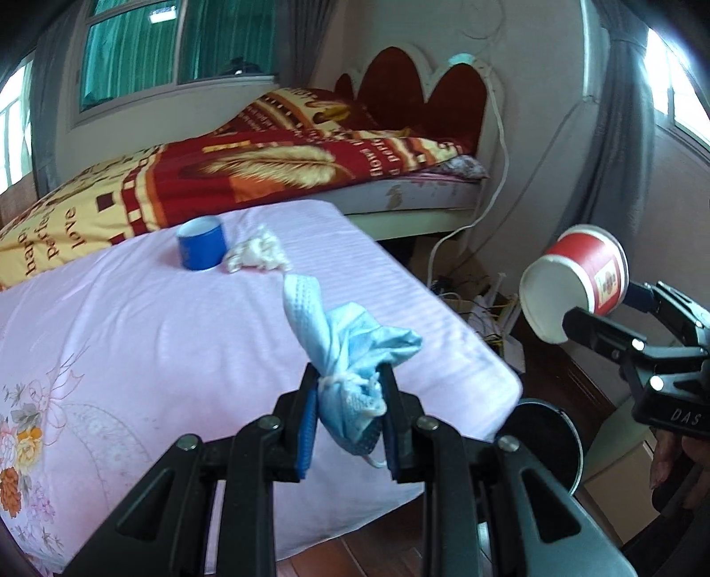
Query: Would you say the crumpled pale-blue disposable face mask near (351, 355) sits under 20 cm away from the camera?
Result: Yes.
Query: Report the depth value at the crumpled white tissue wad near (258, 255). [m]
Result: It's about 0.322 m away.
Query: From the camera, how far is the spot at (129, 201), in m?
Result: The spot at (129, 201) sits about 0.392 m away.
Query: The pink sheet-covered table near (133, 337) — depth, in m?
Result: I'd estimate 0.228 m.
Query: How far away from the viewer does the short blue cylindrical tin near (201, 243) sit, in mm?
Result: Roughly 313 mm.
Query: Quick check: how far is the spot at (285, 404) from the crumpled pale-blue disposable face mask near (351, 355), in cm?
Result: Roughly 3.5 cm.
